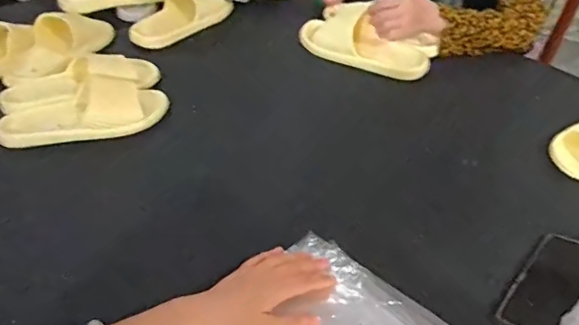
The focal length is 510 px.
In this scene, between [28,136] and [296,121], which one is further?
[296,121]

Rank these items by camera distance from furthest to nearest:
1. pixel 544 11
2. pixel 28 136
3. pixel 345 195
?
1. pixel 544 11
2. pixel 345 195
3. pixel 28 136

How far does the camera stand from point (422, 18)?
36.94 inches

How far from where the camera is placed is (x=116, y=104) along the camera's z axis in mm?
810

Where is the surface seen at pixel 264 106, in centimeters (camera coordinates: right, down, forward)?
(-4.4, -9.8, 88.3)

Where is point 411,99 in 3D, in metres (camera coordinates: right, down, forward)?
(0.210, -0.109, 0.871)

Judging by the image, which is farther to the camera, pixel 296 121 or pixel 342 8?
pixel 342 8

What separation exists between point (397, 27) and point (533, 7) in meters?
0.31

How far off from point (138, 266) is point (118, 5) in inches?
20.83

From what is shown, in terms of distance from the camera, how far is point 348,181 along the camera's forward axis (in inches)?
34.01

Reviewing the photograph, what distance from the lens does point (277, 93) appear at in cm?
88.7

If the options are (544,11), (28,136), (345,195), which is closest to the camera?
(28,136)

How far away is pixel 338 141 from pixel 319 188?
3.46 inches

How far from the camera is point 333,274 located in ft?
1.88

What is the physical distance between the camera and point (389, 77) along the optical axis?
0.89 m

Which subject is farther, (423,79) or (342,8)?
(342,8)

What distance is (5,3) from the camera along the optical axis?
1209 millimetres

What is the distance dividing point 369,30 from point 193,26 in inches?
14.06

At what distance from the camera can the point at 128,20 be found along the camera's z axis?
1.06 meters

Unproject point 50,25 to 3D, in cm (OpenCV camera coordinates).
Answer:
(-44.7, -25.7, 96.7)

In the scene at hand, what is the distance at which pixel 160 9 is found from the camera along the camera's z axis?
1.07 metres

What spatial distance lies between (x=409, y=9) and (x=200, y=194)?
1.674ft

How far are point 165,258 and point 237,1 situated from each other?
0.57 metres
